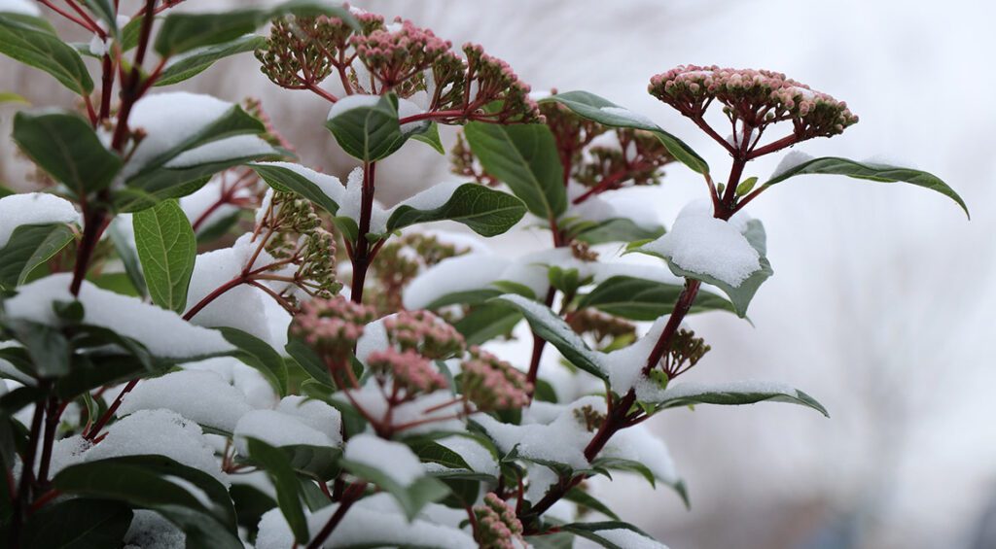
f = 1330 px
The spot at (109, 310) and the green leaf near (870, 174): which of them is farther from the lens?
green leaf near (870, 174)
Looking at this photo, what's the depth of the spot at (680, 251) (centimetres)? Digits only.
38.0
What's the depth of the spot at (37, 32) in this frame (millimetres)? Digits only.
358
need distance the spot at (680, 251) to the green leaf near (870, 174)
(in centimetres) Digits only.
6.9
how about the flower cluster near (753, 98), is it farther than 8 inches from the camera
Yes.
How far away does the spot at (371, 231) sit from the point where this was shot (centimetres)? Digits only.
40.3
